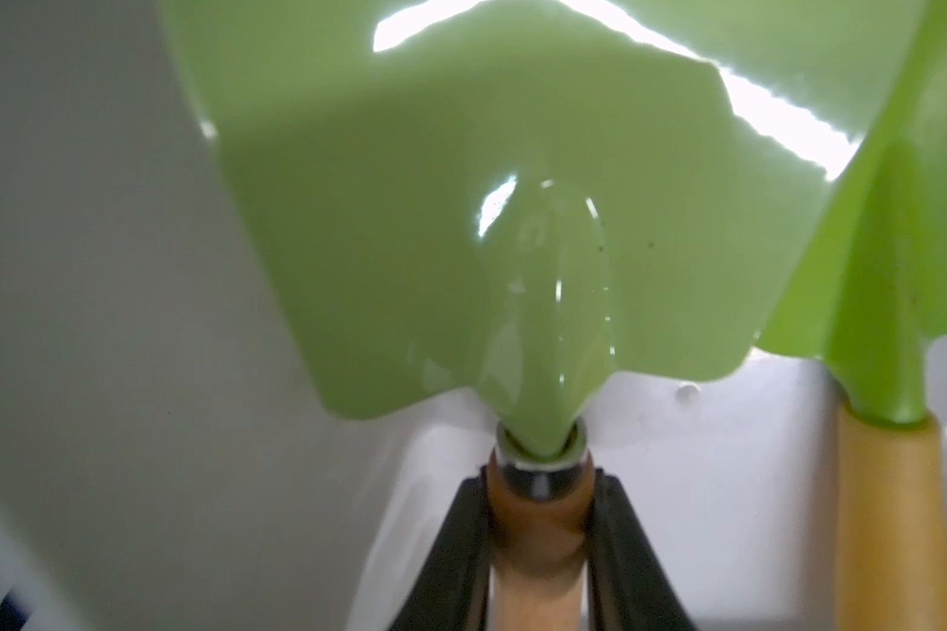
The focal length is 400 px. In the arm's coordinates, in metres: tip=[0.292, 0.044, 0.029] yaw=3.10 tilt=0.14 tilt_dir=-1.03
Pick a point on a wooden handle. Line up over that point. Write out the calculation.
Wooden handle: pixel (539, 622)
Where the gripper would land: (531, 502)
Offset right in the picture ≈ 0.003 m
Offset up in the picture ≈ -0.012 m
Picture right, in the arm's axes = (cos(yaw), sin(yaw)) = (cos(3.10), sin(3.10)) = (-0.999, 0.042)
Picture up, in the arm's axes = (-sin(yaw), cos(yaw)) = (-0.042, -0.999)
Move = offset right * picture right + offset up * picture up = 0.003 * (-0.999, 0.042) + (-0.012) * (-0.042, -0.999) = (-0.002, 0.012) m
Target = tip + move = (0.292, 0.044) + (-0.002, 0.012) = (0.290, 0.056) m
Distance to move = sqrt((-0.002)^2 + 0.012^2) = 0.012 m
Lined up before moving (within 0.02 m)? 0.012 < 0.02, so yes
